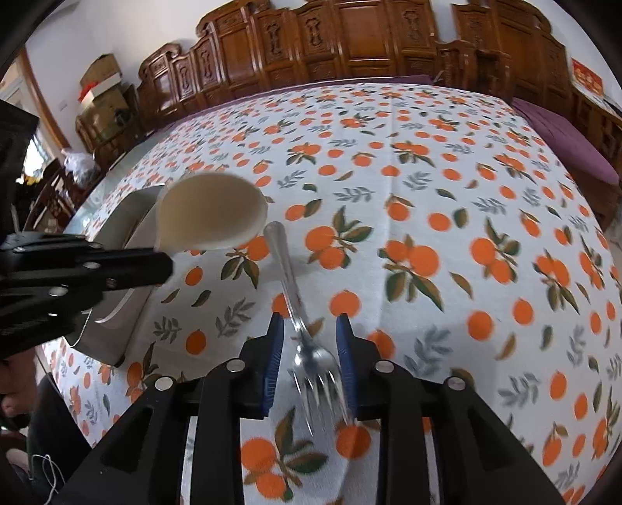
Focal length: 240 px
the spot at pixel (376, 186) depth value: 223 mm
sensor-to-spot at pixel (153, 133) distance: 1357 mm
distant one of the spot at pixel (108, 319), the spot at pixel (295, 397): the spot at pixel (108, 319)
the spot at pixel (329, 413) depth estimate: 122 mm
nearer item, the spot at pixel (214, 389) vs the spot at pixel (161, 102): the spot at pixel (214, 389)
range the spot at pixel (295, 397) to the spot at pixel (329, 413): 24 mm
